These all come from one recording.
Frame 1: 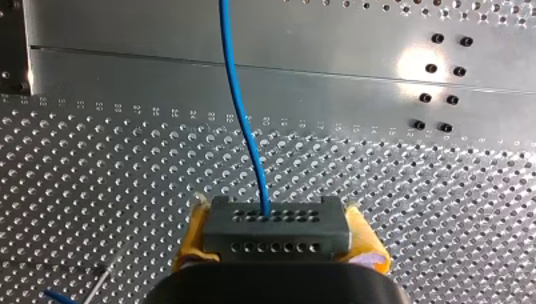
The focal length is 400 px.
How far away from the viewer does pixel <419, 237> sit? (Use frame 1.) 48.0 cm.
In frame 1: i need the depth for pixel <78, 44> 41.7 cm.
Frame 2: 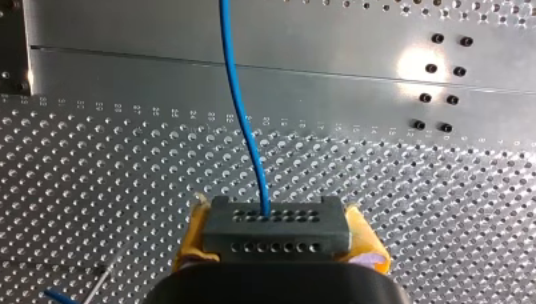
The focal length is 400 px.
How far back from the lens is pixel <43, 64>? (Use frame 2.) 42.2 cm.
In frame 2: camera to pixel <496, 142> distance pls 44.6 cm.
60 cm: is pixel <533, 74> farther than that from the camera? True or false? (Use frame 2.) False.
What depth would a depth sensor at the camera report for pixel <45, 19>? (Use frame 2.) 41.0 cm.
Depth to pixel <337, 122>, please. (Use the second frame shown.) 44.0 cm.
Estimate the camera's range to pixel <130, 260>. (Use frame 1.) 48.7 cm.
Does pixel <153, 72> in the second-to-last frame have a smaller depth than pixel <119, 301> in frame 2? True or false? True.
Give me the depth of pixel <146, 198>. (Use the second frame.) 46.4 cm.
